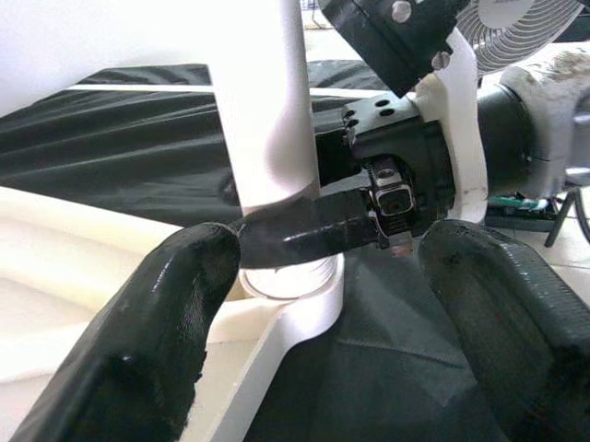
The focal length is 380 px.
Query: distance the surface at column 153, row 296 and the surface at column 468, row 343
A. 19 millimeters B. 29 millimeters C. 64 millimeters D. 43 millimeters
Result: C
Query: Can you tell how far the surface at column 300, row 80 is from the camera?
A. 140 millimeters B. 83 millimeters C. 30 millimeters D. 50 millimeters
Result: A
Query: Estimate depth: the surface at column 153, row 296.
A. 65 millimeters B. 42 millimeters C. 101 millimeters
Result: A
Query: Which sits further from the lens, the surface at column 465, row 262 or the surface at column 310, row 327?
A. the surface at column 465, row 262 B. the surface at column 310, row 327
Result: B
Query: Looking at this photo, what's the depth of the surface at column 468, row 343?
A. 52 millimeters B. 80 millimeters C. 122 millimeters D. 186 millimeters
Result: B
